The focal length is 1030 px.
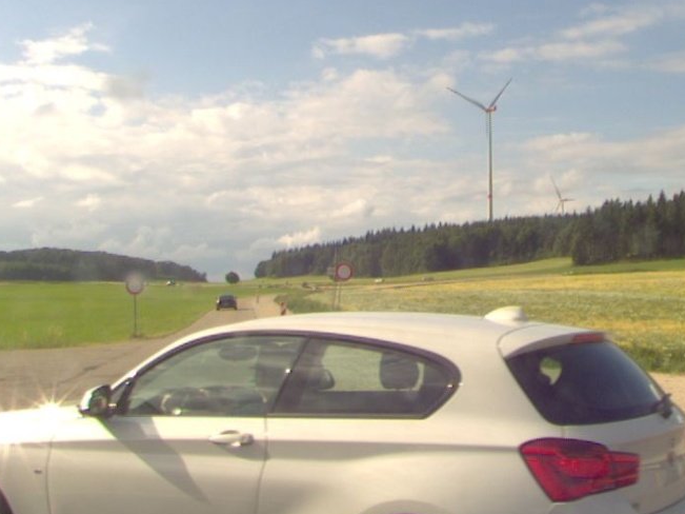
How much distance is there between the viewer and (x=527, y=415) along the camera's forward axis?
393 cm

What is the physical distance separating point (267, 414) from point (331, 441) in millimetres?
485

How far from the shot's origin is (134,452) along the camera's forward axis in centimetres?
480

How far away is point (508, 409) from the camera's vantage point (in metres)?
3.97

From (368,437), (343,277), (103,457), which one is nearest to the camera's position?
(368,437)

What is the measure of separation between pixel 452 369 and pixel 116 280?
133ft

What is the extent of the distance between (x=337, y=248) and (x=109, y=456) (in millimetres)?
38722

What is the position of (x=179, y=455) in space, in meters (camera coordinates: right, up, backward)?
(-0.73, -0.86, -4.64)

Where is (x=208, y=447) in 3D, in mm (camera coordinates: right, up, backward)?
(-583, -808, -4554)

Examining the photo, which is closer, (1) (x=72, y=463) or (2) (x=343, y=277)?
(1) (x=72, y=463)

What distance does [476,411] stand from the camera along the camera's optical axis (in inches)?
158

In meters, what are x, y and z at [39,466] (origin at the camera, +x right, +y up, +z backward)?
(-1.49, -0.99, -5.11)

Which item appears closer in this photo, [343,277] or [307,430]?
[307,430]

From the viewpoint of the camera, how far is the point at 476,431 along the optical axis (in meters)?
3.98

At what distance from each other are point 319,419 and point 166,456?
33.4 inches

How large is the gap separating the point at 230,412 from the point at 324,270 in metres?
38.6

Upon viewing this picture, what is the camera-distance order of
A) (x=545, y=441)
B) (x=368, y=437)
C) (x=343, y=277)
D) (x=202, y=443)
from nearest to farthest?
1. (x=545, y=441)
2. (x=368, y=437)
3. (x=202, y=443)
4. (x=343, y=277)

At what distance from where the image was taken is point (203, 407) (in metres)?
5.13

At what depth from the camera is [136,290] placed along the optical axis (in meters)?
43.3

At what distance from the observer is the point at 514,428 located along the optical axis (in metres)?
3.92

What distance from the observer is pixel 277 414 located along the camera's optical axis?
14.4 feet

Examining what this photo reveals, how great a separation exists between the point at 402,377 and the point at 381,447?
3.60ft

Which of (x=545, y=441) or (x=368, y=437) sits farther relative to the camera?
(x=368, y=437)
